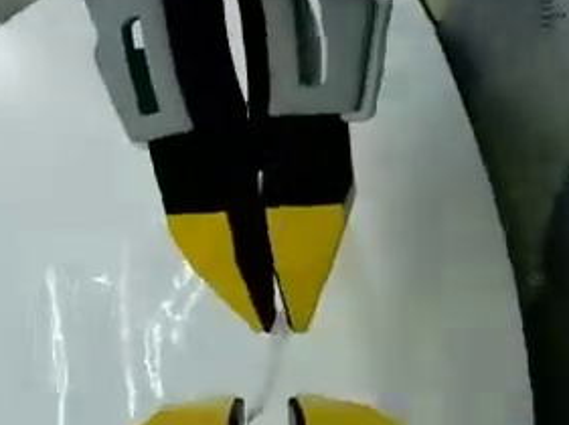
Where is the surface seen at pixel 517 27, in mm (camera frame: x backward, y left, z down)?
(-185, -123, -95)

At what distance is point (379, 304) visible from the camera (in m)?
0.197

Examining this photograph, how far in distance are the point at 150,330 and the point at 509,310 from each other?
0.627ft

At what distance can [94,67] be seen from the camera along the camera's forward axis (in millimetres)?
420

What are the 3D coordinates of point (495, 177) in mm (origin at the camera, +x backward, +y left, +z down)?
(-216, -116, -19)

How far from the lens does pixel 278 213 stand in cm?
11.4

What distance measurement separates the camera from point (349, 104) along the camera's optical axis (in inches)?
3.93

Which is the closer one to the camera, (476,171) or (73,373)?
(476,171)

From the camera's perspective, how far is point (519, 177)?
19.6cm

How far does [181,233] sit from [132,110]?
0.129ft

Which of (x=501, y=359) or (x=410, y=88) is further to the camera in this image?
(x=410, y=88)

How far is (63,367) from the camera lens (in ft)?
0.802

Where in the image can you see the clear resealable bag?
(110, 320)

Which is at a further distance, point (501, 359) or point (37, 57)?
point (37, 57)

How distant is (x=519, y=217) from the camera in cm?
19.5

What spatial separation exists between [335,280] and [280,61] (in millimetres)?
135

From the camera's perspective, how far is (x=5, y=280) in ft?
1.015

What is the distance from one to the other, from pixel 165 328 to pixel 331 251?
5.94 inches
